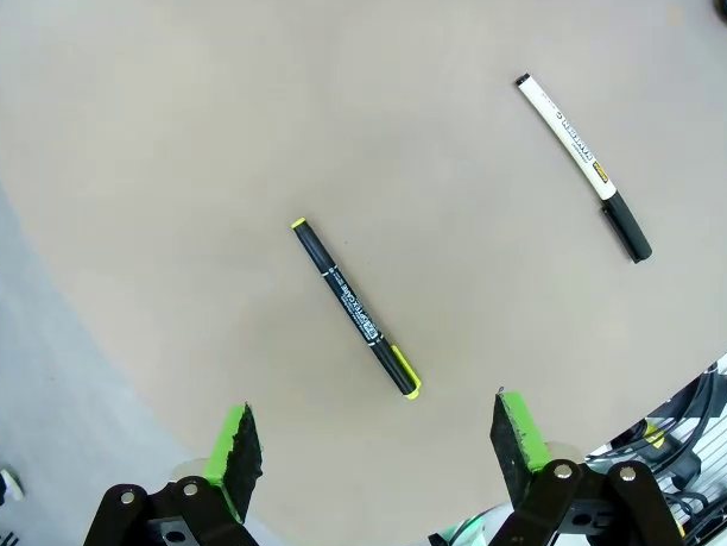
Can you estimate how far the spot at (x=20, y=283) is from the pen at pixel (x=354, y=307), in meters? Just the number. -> 1.128
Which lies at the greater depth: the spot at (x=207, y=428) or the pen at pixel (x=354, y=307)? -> spot at (x=207, y=428)
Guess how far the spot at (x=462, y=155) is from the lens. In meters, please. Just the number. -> 0.236
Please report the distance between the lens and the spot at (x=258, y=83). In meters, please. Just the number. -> 0.229
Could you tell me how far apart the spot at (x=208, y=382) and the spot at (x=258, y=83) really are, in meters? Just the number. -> 0.201
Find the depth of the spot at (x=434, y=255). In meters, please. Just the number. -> 0.252
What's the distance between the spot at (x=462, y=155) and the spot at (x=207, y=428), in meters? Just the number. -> 0.262
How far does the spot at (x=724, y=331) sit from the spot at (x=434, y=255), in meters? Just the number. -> 0.255
